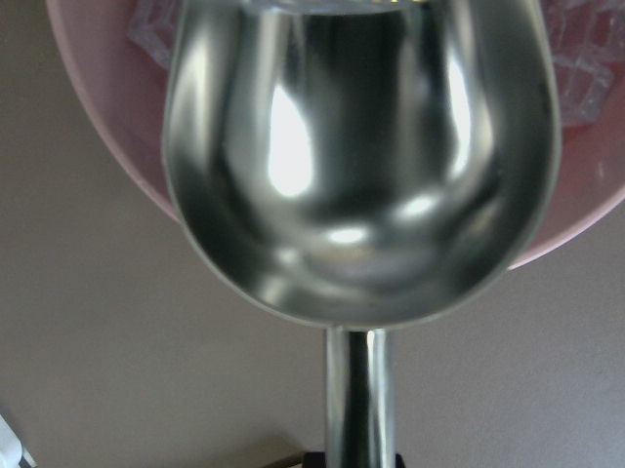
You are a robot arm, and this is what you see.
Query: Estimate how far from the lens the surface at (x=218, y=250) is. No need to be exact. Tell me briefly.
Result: Close to 12 centimetres.
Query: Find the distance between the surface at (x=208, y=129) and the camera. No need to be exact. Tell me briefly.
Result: Approximately 12 centimetres.
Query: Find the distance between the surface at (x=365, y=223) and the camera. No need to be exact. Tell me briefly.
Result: Depth: 12 centimetres.
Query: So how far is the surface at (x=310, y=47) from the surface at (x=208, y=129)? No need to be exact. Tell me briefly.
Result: approx 4 centimetres
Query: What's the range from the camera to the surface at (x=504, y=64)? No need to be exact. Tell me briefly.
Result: 13 centimetres.
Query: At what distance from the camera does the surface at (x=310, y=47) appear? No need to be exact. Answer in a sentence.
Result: It's roughly 13 centimetres from the lens.
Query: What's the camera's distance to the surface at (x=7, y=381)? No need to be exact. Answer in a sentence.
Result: The depth is 28 centimetres.
